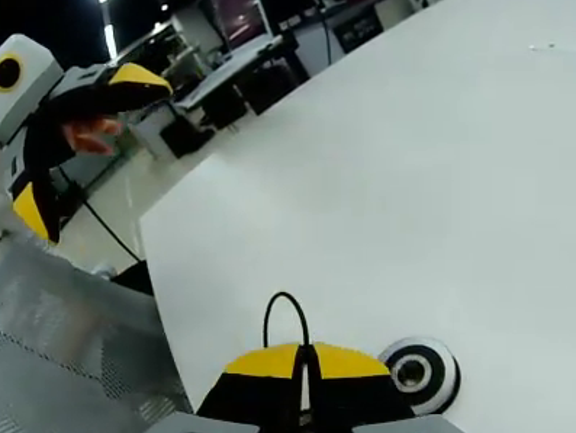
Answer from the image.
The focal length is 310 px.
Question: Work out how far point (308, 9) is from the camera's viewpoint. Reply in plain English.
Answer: Close to 2.32 meters.

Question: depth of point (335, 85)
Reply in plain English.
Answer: Around 0.53 meters.

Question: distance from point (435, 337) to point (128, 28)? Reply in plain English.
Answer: It comes to 5.47 meters.

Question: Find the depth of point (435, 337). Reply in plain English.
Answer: Approximately 0.14 meters.

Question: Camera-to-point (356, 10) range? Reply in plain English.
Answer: Roughly 1.75 meters from the viewpoint.

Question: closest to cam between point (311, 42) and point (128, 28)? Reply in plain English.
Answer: Point (311, 42) is in front.

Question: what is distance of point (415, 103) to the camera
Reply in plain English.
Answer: It's roughly 0.33 meters from the lens.

